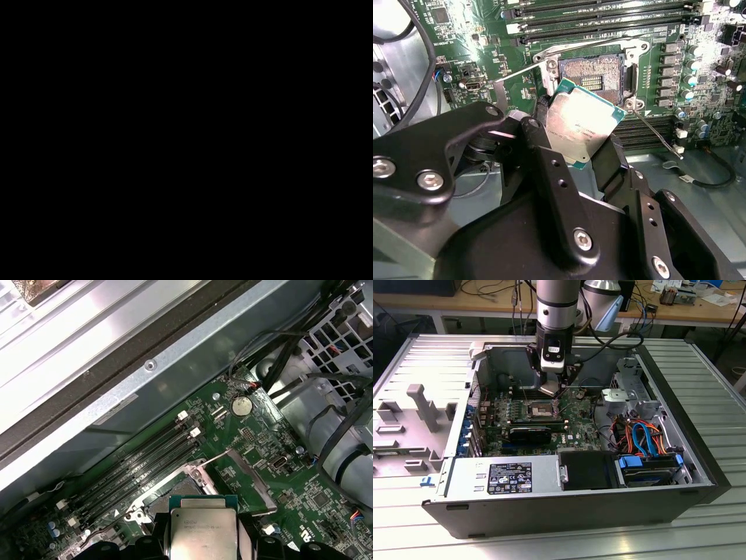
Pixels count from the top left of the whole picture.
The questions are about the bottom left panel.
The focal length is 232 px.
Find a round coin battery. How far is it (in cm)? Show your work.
Pixel: (240, 405)
Endpoints: (230, 406), (252, 406)
Apparent size = 252 - 230 = 22 px
Real size ≈ 2.2 cm
Depth = focal length * real size / apparent size = 232 * 2.2 / 22 = 23.2 cm
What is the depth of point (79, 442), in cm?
14.5
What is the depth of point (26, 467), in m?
0.092
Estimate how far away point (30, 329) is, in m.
0.274
